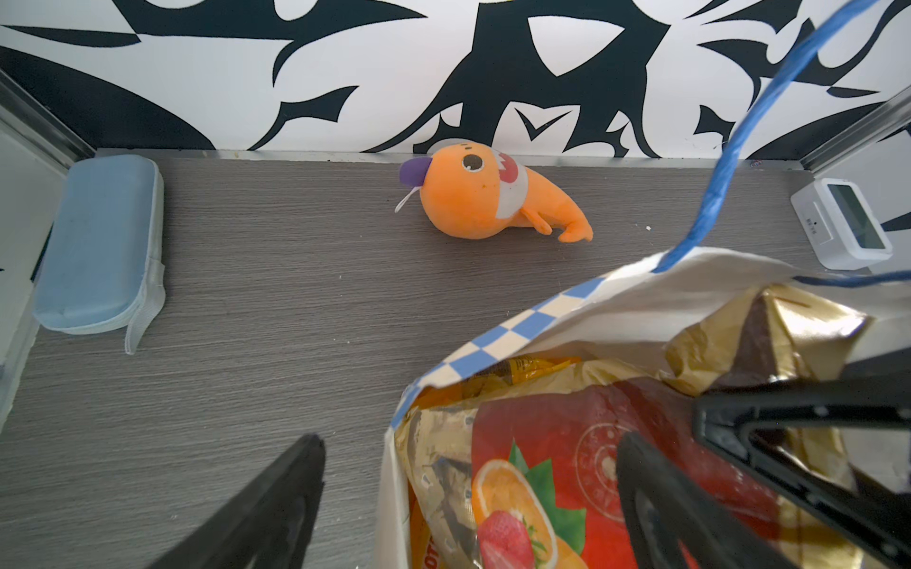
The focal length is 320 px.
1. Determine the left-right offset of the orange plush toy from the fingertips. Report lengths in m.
right 0.019
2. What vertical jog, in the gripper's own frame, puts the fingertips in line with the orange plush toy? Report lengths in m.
up 0.009
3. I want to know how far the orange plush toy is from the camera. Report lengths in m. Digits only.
0.330
